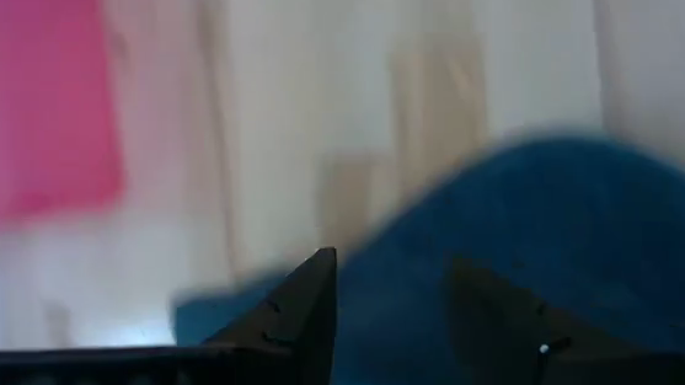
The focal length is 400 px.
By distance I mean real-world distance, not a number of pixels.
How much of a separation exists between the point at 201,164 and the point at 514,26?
17.3 cm

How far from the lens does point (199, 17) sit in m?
0.224

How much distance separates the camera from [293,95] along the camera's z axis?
0.204m

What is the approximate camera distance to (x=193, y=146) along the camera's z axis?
0.229 metres

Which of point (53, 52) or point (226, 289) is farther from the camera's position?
point (53, 52)

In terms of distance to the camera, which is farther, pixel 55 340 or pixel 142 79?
pixel 55 340

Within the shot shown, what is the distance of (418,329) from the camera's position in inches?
6.71

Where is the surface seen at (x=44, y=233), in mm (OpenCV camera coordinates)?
(-206, 28, 280)

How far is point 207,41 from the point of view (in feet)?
0.729

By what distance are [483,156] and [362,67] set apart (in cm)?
7.1

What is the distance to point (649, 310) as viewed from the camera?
0.476 ft

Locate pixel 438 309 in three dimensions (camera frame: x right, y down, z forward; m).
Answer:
(0.042, 0.050, 0.170)

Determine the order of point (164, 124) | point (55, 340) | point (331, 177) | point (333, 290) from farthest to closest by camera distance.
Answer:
point (55, 340) → point (164, 124) → point (331, 177) → point (333, 290)

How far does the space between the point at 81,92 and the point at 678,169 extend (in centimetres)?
31.9

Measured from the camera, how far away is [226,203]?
0.727 feet

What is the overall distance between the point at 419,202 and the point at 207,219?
0.122m

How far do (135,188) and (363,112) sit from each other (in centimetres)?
15.1

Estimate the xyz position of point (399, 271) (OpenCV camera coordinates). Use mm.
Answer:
(25, 35, 177)

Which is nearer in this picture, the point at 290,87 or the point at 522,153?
the point at 522,153

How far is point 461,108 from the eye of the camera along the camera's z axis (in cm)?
17.3

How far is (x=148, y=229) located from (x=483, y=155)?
19.7 centimetres

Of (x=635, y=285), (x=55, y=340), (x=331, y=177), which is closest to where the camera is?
(x=635, y=285)

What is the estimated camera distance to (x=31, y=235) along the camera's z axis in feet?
0.939
